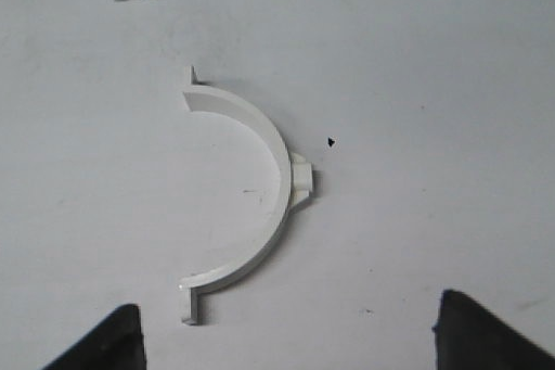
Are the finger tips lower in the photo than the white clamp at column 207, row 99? Yes.
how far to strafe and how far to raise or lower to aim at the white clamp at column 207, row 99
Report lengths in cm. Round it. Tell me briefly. About 5 cm left and 1 cm up.
